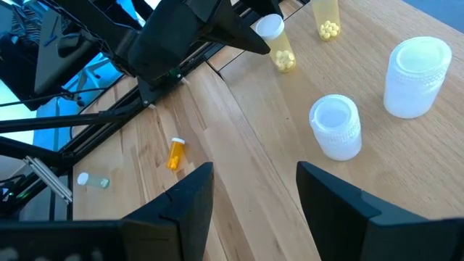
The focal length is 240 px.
the yellow bottle seen at x=270, y=25 up/down from approach axis (gripper frame):
Up by 0.07 m.
Fingers up or down in cam image for the white bottle seen at x=421, y=55:
Up.
the yellow bottle seen at x=270, y=25 distance along gripper axis:
0.14 m.
the white bottle seen at x=421, y=55 approach-axis distance ahead of gripper:
0.06 m.
the yellow bottle seen at x=270, y=25 L-R distance from jaws:
Right by 0.02 m.
lateral correction for the white bottle seen at x=421, y=55:
Right.
